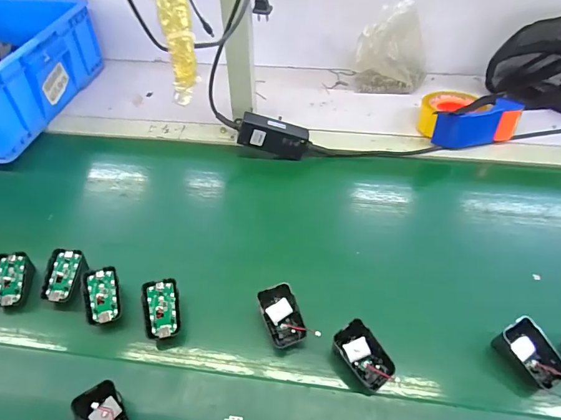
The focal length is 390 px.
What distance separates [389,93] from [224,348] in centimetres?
61.7

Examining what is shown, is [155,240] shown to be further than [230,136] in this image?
No

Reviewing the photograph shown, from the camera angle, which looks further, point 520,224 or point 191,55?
point 520,224

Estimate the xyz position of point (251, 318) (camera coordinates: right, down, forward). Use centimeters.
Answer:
(-4.0, 14.5, 51.5)

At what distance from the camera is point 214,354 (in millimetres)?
452

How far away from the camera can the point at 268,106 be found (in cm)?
78.0

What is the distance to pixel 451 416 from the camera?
0.410m

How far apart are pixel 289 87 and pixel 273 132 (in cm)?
24.1

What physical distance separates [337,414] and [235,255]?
0.864 ft

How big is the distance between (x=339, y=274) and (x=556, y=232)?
321 mm

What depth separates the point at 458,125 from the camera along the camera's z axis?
65.0cm

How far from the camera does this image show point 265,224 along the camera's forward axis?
2.012ft

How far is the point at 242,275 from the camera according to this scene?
0.566 metres

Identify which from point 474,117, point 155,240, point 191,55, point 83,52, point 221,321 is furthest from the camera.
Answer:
point 83,52

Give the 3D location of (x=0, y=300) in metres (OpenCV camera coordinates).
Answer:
(-0.357, 0.115, 0.476)

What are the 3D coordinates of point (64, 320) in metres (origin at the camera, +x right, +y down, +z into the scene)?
(-0.277, 0.142, 0.484)

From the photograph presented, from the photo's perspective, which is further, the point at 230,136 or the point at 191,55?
the point at 230,136

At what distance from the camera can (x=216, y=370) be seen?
1.446 ft

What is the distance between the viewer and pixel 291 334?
0.458 meters

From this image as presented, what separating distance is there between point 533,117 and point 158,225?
2.360 feet

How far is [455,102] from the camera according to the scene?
28.03 inches

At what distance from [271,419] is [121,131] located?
1.852 feet

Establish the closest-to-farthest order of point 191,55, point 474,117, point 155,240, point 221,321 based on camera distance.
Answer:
point 191,55 → point 221,321 → point 155,240 → point 474,117
